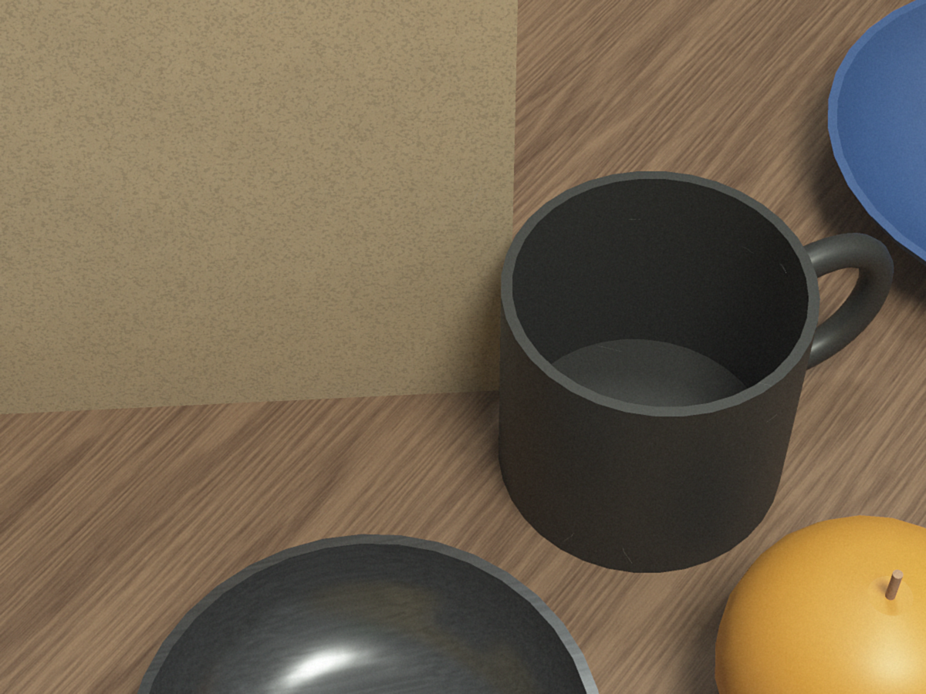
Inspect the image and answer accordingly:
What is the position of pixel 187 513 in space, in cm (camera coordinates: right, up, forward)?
(-8.2, -4.9, 53.9)

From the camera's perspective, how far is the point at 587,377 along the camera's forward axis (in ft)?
1.851

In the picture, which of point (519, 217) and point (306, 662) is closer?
point (306, 662)

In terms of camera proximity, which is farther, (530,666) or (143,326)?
(143,326)

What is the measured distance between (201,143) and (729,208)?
5.90 inches

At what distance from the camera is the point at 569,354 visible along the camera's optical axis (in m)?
0.570

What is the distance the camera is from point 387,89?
46.2 centimetres

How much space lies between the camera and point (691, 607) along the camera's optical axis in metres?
0.519

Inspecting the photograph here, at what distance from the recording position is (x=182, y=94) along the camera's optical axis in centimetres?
45.9

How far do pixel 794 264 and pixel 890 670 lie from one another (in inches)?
4.77

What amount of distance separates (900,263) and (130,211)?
0.256 meters

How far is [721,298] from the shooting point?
545mm

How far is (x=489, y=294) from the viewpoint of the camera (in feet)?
1.736

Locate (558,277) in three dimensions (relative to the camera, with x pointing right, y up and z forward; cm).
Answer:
(2.8, 2.1, 53.5)

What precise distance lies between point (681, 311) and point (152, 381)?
0.163 meters

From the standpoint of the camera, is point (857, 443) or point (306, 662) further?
point (857, 443)

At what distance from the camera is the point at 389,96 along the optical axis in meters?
0.464
